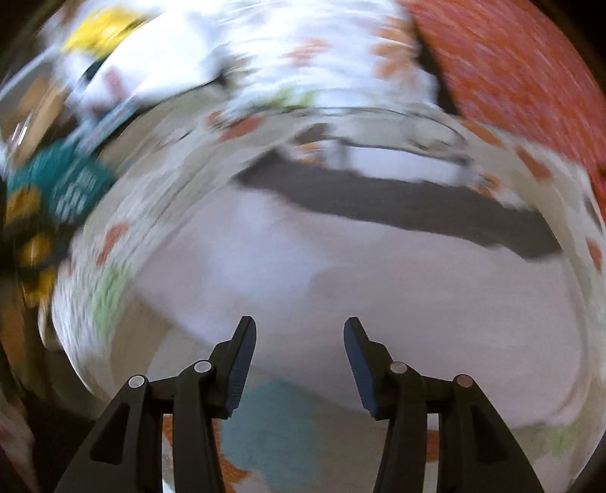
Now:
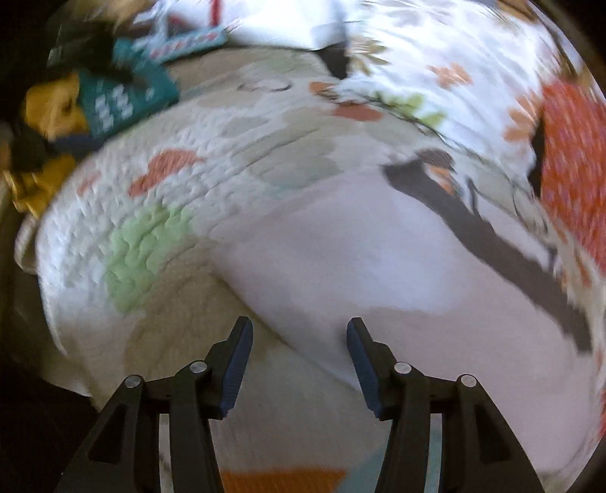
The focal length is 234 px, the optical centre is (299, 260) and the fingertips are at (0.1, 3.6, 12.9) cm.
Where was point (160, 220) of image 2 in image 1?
[114, 277]
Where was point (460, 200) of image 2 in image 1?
[324, 165]
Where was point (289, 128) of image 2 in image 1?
[186, 171]
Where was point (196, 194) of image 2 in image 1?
[131, 250]
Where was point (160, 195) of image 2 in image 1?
[113, 259]
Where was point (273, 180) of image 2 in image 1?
[174, 221]
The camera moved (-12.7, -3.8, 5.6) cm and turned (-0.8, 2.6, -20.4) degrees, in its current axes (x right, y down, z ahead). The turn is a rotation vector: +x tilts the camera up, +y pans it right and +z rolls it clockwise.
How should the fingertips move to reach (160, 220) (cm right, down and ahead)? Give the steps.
In image 1: (114, 277)
Lens distortion: too large to triangulate
Depth by eye ~ 17.4 cm
Right of the camera ~ -11.9 cm
Down from the camera ~ -3.5 cm
Offset = (right, down, depth) - fingertips = (-11.9, -3.5, 17.4) - (0.1, 3.6, 12.9) = (-12.0, -7.1, 4.5) cm
Between the fingers? no
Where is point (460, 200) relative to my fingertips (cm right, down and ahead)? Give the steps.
In image 1: (324, 165)
Lens distortion: too large to triangulate
Depth by eye ~ 22.0 cm
Right of the camera ~ 18.9 cm
Down from the camera ~ -7.0 cm
Offset = (right, down, depth) - fingertips = (18.9, -7.0, 22.0) - (0.1, 3.6, 12.9) = (18.8, -10.6, 9.1) cm
Between the fingers? no
